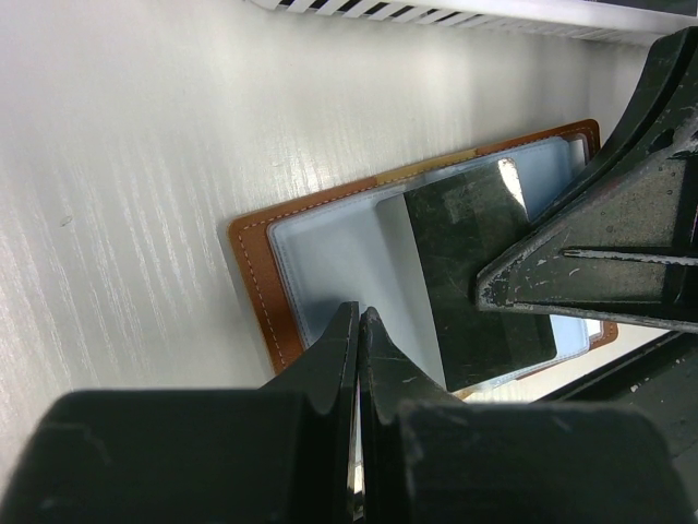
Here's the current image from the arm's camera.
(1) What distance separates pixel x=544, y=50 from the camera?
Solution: 187 millimeters
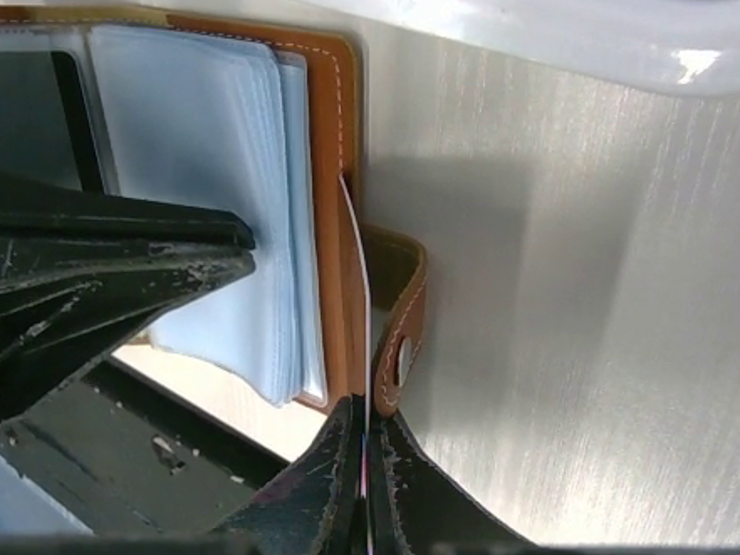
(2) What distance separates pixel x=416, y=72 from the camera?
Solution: 131 millimeters
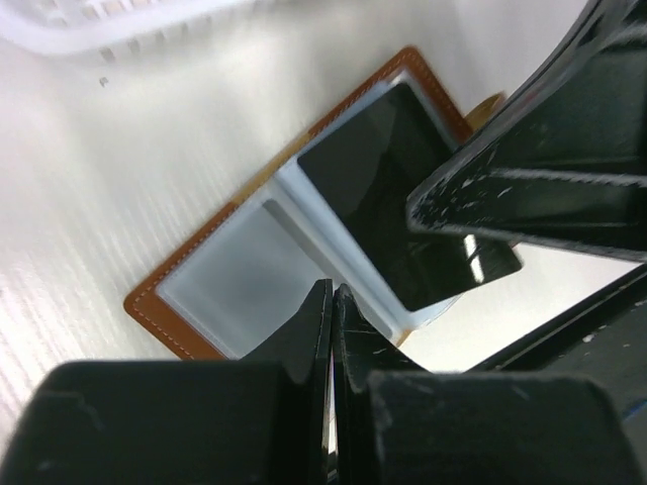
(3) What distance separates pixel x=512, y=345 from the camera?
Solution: 216 millimeters
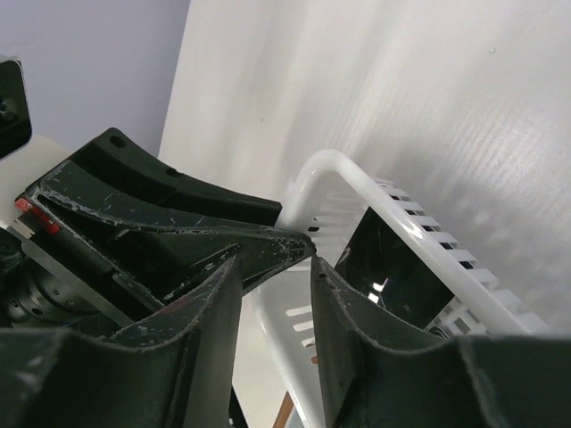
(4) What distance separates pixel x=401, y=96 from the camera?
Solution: 177 millimeters
